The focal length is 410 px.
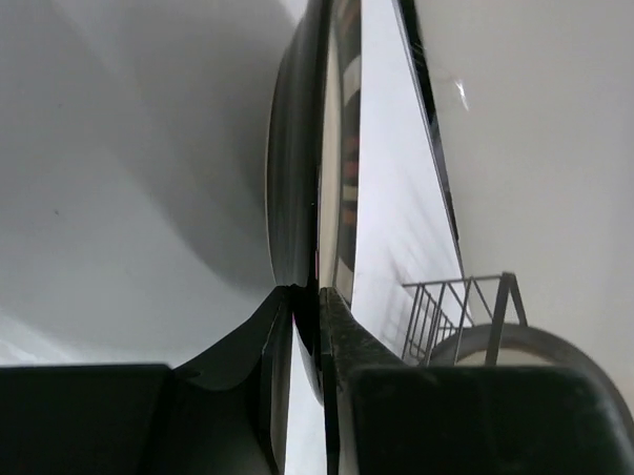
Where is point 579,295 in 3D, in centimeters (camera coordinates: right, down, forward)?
(44.2, 9.8, 67.7)

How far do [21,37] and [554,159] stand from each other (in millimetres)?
535

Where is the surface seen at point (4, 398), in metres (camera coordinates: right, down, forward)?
(-0.025, 0.013, 0.032)

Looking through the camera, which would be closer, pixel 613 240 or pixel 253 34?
pixel 253 34

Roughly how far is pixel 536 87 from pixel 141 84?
0.42m

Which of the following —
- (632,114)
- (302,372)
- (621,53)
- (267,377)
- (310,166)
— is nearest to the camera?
(267,377)

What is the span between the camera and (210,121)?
214mm

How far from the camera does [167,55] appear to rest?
189 mm

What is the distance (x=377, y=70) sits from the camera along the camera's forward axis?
372mm

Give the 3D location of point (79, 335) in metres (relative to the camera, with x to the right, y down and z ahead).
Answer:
(-0.095, 0.039, 0.164)

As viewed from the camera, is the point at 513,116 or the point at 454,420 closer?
the point at 454,420

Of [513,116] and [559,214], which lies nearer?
[513,116]

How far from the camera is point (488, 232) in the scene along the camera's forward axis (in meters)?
0.65

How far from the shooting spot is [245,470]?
0.07m

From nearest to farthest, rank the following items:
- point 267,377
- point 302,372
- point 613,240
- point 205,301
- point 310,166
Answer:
point 267,377
point 310,166
point 205,301
point 302,372
point 613,240

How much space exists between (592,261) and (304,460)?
536mm

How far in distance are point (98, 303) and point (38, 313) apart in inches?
0.88

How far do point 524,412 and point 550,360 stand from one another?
0.49 metres

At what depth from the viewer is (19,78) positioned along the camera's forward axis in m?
0.14

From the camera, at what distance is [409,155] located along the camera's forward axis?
44.9 cm

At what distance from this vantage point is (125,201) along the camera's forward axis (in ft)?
0.58

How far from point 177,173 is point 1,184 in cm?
7.2

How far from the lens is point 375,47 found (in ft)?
1.19
